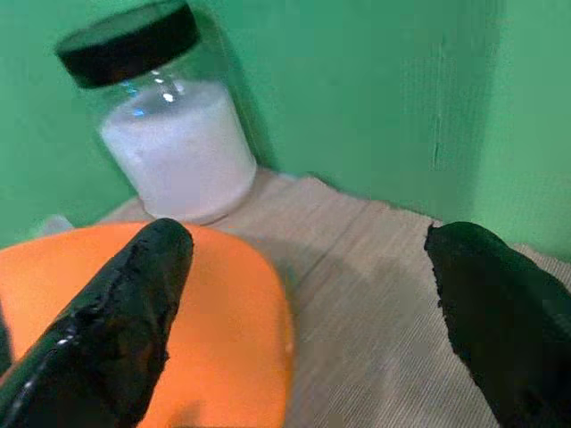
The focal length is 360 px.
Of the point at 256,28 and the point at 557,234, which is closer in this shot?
the point at 557,234

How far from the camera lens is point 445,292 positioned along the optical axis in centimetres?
9.0

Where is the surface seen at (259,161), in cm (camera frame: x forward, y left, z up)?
(33.7, 2.5, 4.4)

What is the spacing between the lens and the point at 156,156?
0.264 meters

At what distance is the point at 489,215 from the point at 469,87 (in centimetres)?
7.5

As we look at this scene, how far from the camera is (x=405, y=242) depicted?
24.2cm

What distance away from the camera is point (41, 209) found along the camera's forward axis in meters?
0.330

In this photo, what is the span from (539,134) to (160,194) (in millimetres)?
247

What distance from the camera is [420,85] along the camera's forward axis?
0.183m

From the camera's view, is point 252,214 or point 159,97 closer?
point 159,97

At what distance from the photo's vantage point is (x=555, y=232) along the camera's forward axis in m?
0.184

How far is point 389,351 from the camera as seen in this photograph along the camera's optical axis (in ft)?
0.637

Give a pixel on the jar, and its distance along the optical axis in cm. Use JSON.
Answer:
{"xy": [169, 134], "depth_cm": 25.9}

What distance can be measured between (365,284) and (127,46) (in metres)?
0.209

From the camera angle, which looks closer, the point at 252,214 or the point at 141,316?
the point at 141,316

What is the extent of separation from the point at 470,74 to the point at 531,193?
67mm

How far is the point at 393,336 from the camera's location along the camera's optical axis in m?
0.199

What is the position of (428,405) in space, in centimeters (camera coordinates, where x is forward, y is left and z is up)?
(17.1, -6.8, -9.3)
